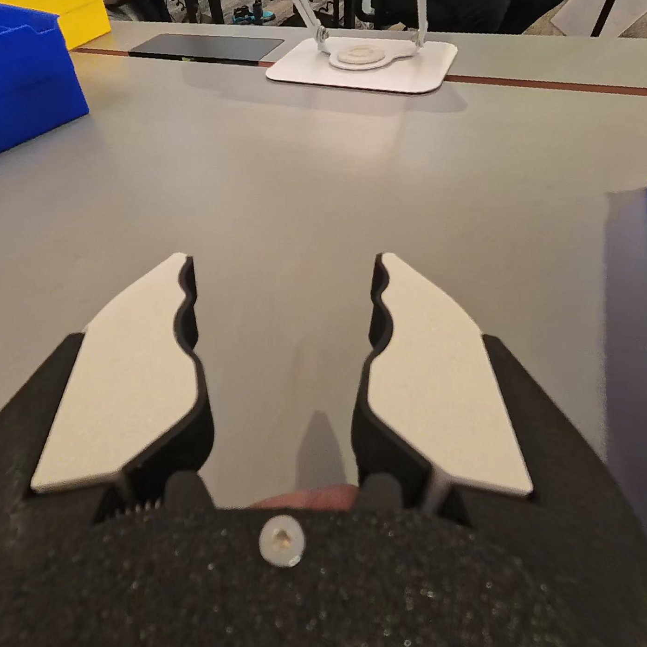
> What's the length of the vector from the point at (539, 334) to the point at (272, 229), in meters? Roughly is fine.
0.19 m
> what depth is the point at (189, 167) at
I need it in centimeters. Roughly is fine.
34 cm
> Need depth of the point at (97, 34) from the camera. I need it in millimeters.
608 mm
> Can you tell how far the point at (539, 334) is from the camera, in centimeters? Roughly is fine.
23 cm
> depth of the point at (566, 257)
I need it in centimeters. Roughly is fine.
26 cm
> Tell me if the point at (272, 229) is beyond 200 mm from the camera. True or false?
True
